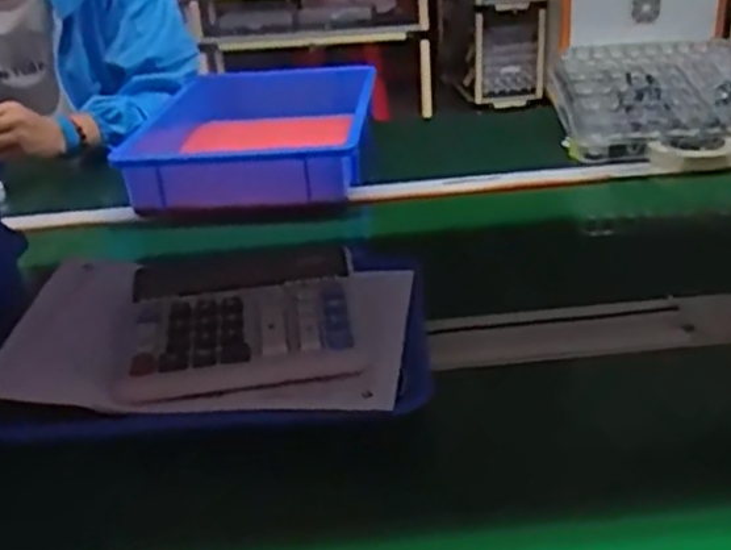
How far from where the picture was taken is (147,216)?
3.310ft

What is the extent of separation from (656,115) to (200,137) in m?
0.61

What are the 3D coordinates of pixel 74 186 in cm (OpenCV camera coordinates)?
(-42.0, -12.8, 124.6)

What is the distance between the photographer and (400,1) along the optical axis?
8.724ft

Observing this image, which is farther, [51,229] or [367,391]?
[51,229]

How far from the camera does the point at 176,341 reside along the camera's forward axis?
2.144 feet

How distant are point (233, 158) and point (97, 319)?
1.035 feet

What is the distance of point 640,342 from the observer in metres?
0.69

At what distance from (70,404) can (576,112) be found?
71.5cm

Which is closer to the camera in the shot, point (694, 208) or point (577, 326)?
point (577, 326)

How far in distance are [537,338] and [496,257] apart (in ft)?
1.19

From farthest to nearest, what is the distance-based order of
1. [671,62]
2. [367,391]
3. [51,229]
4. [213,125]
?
[213,125] → [671,62] → [51,229] → [367,391]

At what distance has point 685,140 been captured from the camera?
989mm

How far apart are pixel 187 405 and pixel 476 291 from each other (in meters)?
0.54

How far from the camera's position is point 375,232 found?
0.99 metres

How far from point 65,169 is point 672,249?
830 millimetres

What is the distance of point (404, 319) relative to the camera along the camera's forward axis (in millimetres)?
703

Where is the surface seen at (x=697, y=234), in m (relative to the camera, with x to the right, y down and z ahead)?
(0.418, -0.050, 1.062)

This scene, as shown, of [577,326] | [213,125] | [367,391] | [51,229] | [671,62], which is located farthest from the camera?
[213,125]

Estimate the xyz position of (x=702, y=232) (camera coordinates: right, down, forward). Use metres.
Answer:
(0.423, -0.054, 1.059)

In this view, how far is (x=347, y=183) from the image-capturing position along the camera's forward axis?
3.284 ft

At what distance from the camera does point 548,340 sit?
71.2cm

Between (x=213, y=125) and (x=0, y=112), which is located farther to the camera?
(x=213, y=125)
